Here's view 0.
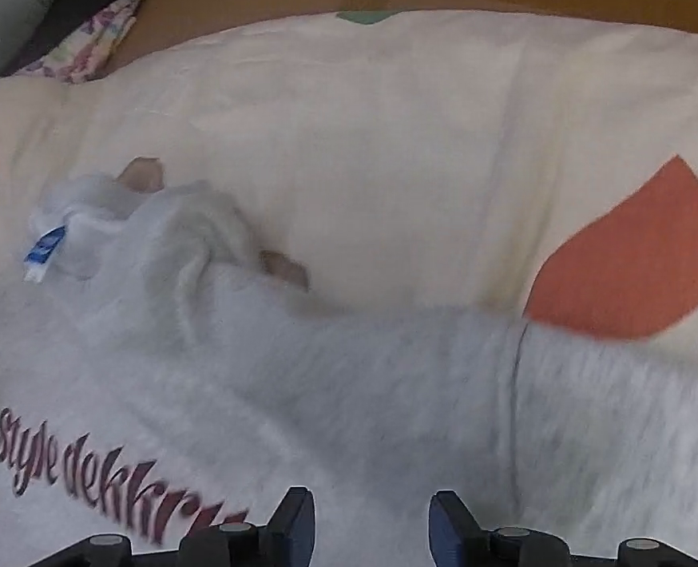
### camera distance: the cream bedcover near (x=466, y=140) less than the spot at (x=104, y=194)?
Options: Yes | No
Yes

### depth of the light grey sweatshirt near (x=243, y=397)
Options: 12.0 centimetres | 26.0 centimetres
26.0 centimetres

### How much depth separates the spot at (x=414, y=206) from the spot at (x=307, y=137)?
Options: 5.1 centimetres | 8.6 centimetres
5.1 centimetres

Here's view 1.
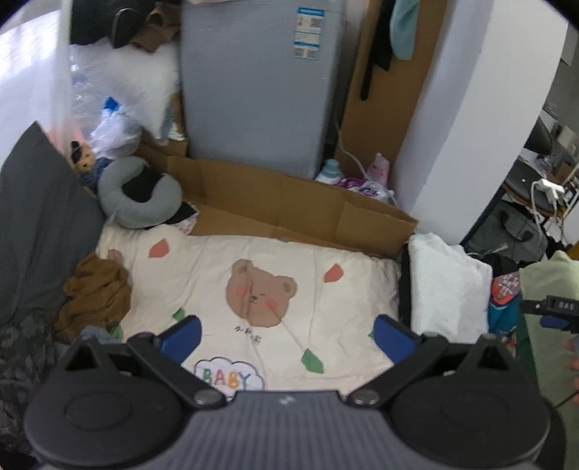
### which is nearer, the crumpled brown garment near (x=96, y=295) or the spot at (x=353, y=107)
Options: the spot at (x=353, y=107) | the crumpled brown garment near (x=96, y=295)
the crumpled brown garment near (x=96, y=295)

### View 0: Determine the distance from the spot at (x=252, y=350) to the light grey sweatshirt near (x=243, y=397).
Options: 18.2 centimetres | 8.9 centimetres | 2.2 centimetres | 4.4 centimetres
2.2 centimetres

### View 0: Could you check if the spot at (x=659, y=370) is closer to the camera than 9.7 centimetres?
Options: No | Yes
No

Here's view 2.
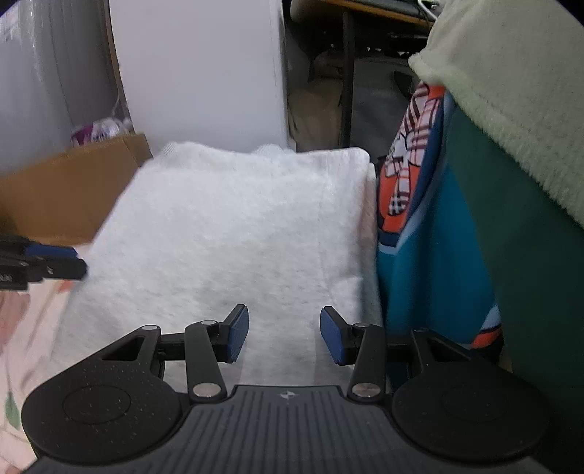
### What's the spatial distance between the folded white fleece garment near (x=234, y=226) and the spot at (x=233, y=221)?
0.6 centimetres.

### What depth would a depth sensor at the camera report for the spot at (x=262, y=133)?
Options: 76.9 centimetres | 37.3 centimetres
37.3 centimetres

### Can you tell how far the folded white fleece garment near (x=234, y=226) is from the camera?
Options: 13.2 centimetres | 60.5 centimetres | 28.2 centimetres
28.2 centimetres

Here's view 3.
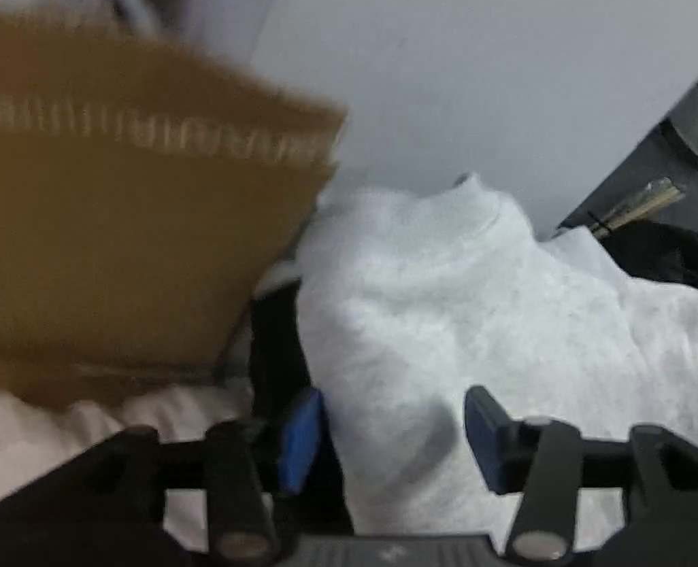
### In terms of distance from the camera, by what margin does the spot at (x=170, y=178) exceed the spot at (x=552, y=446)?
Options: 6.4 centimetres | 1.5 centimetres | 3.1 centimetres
6.4 centimetres

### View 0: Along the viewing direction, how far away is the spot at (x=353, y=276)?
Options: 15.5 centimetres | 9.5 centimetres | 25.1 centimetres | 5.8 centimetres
25.1 centimetres

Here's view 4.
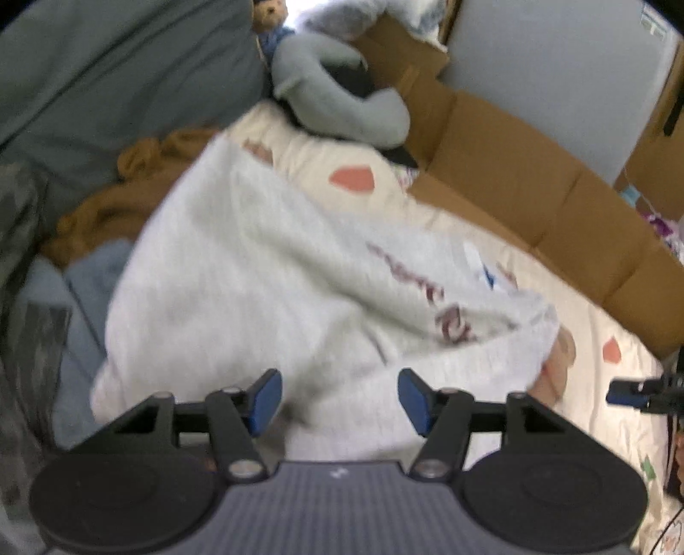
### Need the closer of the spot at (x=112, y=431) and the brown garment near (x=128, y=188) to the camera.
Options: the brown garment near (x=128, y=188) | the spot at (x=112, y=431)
the spot at (x=112, y=431)

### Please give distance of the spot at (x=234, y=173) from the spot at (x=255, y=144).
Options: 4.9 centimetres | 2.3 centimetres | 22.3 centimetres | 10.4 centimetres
22.3 centimetres

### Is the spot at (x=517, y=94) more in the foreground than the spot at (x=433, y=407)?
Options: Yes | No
No

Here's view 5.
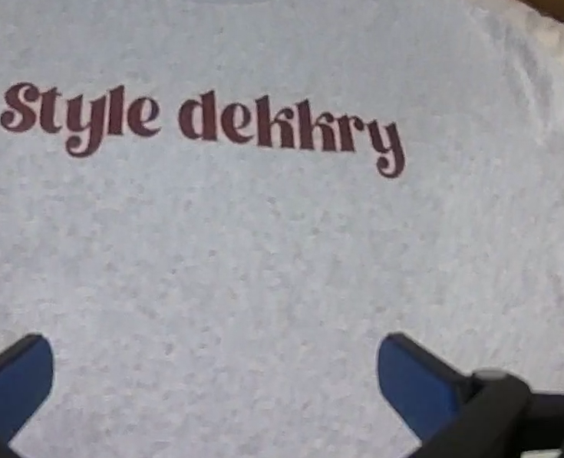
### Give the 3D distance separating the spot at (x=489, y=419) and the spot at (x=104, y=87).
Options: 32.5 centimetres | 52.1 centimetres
32.5 centimetres

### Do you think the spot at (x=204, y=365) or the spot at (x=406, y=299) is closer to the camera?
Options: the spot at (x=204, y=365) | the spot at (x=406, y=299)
the spot at (x=204, y=365)

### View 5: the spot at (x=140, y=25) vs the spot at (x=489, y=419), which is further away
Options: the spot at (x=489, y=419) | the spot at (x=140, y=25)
the spot at (x=140, y=25)

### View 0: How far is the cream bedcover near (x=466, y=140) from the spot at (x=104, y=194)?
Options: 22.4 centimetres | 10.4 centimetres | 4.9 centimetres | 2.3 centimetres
22.4 centimetres

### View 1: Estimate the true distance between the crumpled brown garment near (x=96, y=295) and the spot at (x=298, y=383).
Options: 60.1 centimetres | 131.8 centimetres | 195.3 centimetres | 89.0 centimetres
60.1 centimetres

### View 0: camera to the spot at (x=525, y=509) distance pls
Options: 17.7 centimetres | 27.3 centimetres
17.7 centimetres

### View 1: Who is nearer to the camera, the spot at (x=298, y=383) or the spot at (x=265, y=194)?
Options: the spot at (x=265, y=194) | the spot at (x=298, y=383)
the spot at (x=298, y=383)

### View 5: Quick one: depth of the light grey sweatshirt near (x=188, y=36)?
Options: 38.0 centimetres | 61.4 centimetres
38.0 centimetres

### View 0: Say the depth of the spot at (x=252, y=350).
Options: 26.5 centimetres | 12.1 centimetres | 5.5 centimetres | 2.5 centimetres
26.5 centimetres

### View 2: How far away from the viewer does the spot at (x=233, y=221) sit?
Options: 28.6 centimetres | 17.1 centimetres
28.6 centimetres

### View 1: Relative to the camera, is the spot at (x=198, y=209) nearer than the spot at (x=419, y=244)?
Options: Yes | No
No

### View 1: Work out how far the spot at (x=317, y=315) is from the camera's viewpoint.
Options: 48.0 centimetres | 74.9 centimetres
74.9 centimetres

